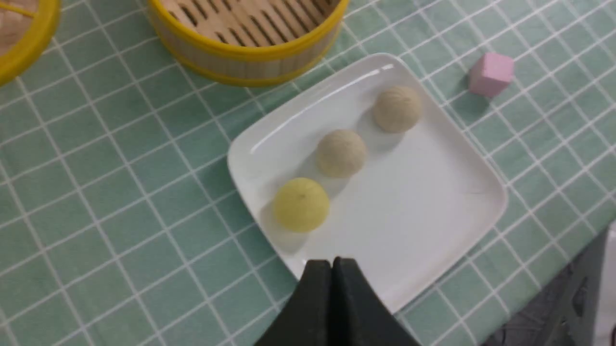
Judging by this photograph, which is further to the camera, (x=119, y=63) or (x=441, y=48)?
(x=441, y=48)

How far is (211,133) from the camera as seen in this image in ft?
1.511

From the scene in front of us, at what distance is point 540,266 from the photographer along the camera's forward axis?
476 mm

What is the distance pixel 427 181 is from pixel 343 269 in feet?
1.273

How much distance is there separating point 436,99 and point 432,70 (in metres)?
0.042

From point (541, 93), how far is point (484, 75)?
0.394ft

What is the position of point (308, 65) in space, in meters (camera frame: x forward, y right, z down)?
(0.485, -0.001, -0.126)

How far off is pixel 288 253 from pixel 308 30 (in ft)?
0.807

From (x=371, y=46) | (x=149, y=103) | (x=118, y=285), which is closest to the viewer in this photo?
(x=118, y=285)

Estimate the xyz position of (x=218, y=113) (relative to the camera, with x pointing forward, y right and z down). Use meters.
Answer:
(0.469, -0.099, -0.071)

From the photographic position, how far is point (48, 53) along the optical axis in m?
0.459

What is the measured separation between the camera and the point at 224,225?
1.423ft

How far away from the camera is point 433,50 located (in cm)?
55.4

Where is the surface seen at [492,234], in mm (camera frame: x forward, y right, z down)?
(482, 202, 62)

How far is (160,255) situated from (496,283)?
0.346m

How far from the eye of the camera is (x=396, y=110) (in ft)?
1.477

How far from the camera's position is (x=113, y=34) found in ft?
1.565

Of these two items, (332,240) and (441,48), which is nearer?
(332,240)

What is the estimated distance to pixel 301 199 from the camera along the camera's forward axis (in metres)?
0.405

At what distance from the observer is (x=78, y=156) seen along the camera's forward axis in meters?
0.432

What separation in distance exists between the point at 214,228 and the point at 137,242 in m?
0.073

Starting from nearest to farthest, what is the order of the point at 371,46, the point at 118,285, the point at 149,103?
the point at 118,285, the point at 149,103, the point at 371,46

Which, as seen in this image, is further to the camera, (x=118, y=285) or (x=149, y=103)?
(x=149, y=103)
